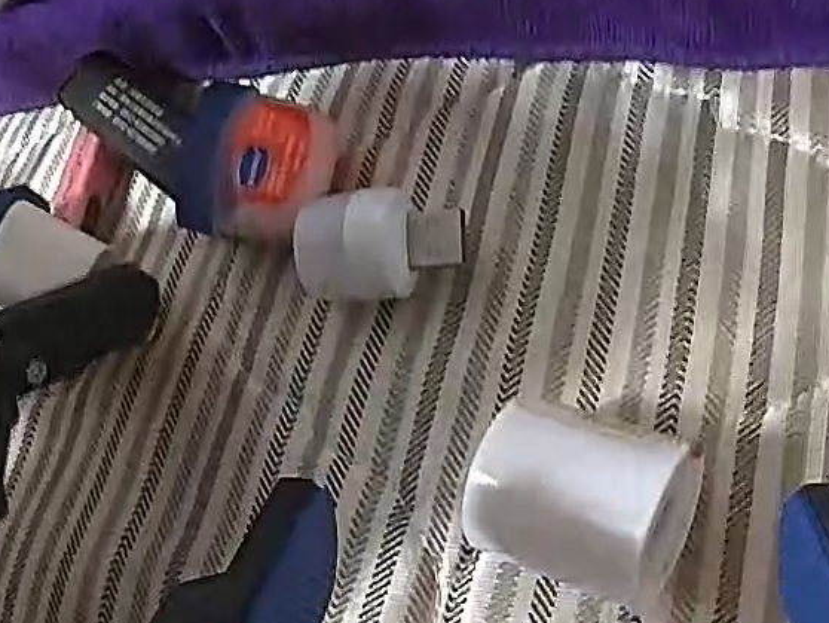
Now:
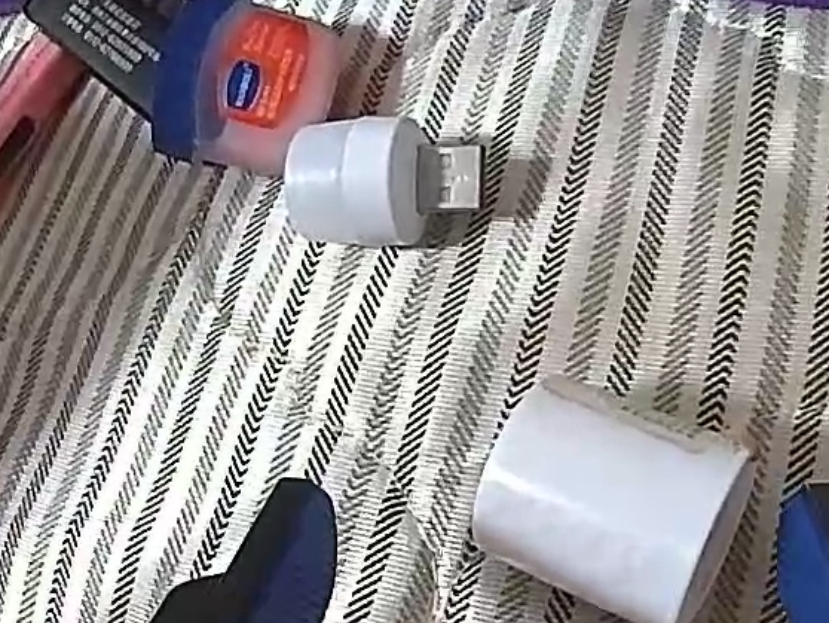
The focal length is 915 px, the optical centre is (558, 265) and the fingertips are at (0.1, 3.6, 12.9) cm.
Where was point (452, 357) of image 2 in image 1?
[444, 391]
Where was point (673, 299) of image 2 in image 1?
[631, 329]
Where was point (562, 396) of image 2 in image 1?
[538, 414]
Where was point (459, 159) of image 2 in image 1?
[444, 222]
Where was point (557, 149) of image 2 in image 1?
[527, 208]
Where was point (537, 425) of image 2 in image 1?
[515, 438]
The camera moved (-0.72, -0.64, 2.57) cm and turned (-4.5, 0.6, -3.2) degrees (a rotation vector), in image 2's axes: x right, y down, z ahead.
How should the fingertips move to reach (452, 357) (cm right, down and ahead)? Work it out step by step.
Same point in image 1: (444, 391)
Lens distortion: small
With the camera's turn undone = (444, 391) rotated by (4.5, -0.6, 3.2) degrees = (430, 312)
Disparity in y = 312 - 357 = -45 px
Pixels from centre = 312 - 265 = 47 px
Depth = (focal length · move down - pixels from centre · move ahead) / disparity = (915 · (-0.64) - 47 · 2.57) / (-45) = (-585.6 - 120.79) / (-45) = -706.39 / (-45) = 15.7 cm
Right of the camera = (x - centre x) · depth / focal length = (452 - 558) · 15.7 / 915 = -1.8 cm
Down from the camera = (y - centre y) · depth / focal length = (357 - 265) · 15.7 / 915 = 1.6 cm
Offset = (right, down, depth) - fingertips = (-1.8, 1.6, 15.7) - (0.1, 3.6, 12.9) = (-1.9, -2.0, 2.8) cm
Between the fingers? no
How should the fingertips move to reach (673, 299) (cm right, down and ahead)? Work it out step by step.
Same point in image 1: (631, 329)
Lens distortion: small
With the camera's turn undone = (631, 329) rotated by (4.5, -0.6, 3.2) degrees = (620, 261)
Disparity in x = 620 - 673 = -53 px
Pixels from centre = 620 - 558 = 62 px
Depth = (focal length · move right - pixels from centre · move ahead) / disparity = (915 · (-0.72) - 62 · 2.57) / (-53) = (-658.8 - 159.34) / (-53) = -818.14 / (-53) = 15.4 cm
Right of the camera = (x - centre x) · depth / focal length = (673 - 558) · 15.4 / 915 = 1.9 cm
Down from the camera = (y - centre y) · depth / focal length = (299 - 265) · 15.4 / 915 = 0.6 cm
Offset = (right, down, depth) - fingertips = (1.9, 0.6, 15.4) - (0.1, 3.6, 12.9) = (1.8, -3.0, 2.5) cm
Between the fingers? no
